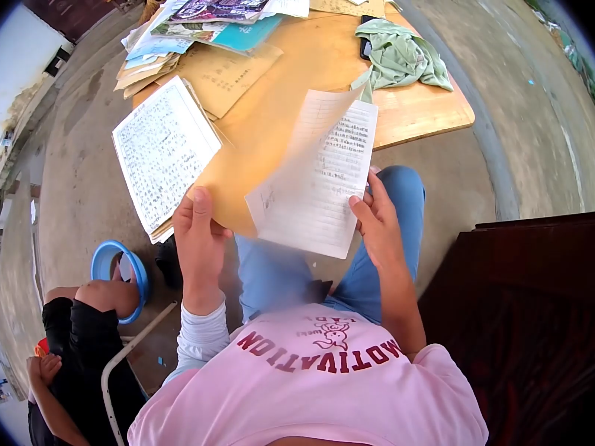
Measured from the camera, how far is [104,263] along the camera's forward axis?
2.526 ft

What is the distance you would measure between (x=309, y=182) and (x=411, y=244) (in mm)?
232

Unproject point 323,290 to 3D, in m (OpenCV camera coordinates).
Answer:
(0.065, 0.166, 0.541)

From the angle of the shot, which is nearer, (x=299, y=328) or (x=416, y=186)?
(x=299, y=328)

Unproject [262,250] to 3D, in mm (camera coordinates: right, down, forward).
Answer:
(-68, 55, 442)

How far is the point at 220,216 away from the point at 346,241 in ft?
0.60

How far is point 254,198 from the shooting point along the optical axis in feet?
0.68

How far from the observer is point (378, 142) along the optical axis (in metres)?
0.33

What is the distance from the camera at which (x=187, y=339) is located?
28.1cm

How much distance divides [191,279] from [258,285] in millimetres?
236

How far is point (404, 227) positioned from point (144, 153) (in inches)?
19.15

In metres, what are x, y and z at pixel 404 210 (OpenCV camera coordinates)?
(0.192, -0.023, 0.377)

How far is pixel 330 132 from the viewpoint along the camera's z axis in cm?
32.0

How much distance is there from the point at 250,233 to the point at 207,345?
0.19 metres

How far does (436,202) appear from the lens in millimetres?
827

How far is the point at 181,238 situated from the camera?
8.91 inches

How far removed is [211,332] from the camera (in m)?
0.29

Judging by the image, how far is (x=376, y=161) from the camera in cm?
89.7

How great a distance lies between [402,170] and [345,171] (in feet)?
0.50
